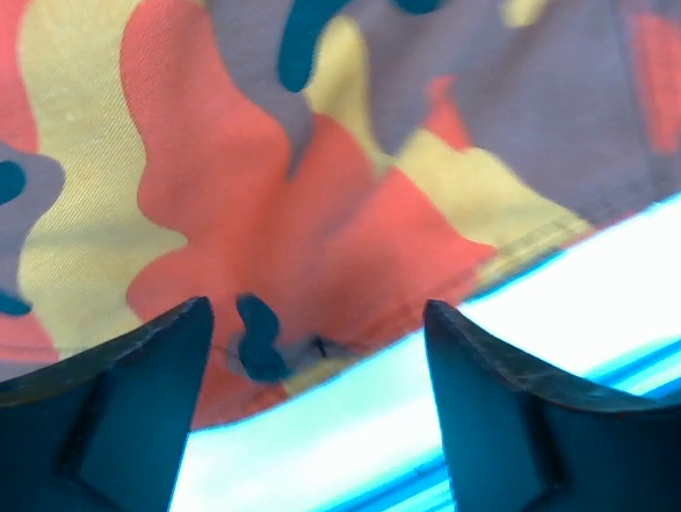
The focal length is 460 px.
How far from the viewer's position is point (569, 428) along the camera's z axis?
0.06m

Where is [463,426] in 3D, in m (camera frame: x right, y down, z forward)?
(0.028, 0.039, 0.105)

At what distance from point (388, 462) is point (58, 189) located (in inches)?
7.65

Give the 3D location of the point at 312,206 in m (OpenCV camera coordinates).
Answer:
(-0.010, -0.017, 0.158)

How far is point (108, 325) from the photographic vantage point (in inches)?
6.96

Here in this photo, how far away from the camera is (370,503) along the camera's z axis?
249mm

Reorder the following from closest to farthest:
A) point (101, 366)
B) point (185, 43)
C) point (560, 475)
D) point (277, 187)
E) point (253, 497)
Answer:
point (560, 475) → point (101, 366) → point (185, 43) → point (277, 187) → point (253, 497)

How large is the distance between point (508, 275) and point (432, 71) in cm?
8.6

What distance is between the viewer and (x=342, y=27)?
0.13 m

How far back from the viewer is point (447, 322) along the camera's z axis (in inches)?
4.78

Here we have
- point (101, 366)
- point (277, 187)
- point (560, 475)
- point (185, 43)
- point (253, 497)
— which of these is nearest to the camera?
point (560, 475)

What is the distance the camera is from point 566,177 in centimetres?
16.4

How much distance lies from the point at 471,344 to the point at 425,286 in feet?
0.25

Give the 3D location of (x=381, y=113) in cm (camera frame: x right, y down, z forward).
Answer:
(1.3, -4.6, 14.6)

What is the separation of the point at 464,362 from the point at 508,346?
10 millimetres

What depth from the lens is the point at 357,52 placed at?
0.446 feet

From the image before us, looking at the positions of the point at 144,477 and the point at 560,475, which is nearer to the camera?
the point at 560,475

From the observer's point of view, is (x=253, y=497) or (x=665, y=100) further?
(x=253, y=497)

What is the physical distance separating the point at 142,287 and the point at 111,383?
0.10m

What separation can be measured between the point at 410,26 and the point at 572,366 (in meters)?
0.17

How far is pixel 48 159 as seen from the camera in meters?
0.14

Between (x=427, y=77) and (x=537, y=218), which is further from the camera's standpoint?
(x=537, y=218)

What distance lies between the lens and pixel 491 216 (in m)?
0.17
